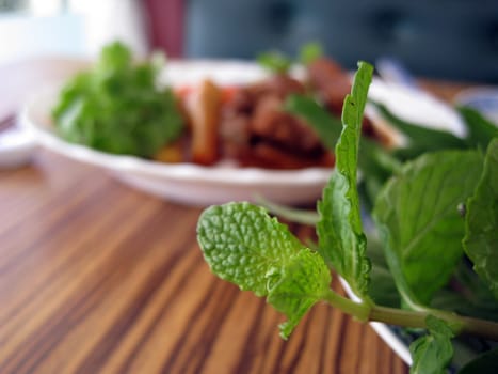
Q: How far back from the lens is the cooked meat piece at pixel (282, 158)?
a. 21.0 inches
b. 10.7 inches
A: a. 21.0 inches
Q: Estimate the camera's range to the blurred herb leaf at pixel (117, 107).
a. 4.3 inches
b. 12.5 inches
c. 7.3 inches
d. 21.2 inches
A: d. 21.2 inches
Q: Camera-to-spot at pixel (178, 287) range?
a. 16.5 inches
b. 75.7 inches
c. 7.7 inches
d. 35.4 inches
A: a. 16.5 inches
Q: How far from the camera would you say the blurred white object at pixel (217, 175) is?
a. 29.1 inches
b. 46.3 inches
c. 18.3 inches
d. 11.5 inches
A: c. 18.3 inches
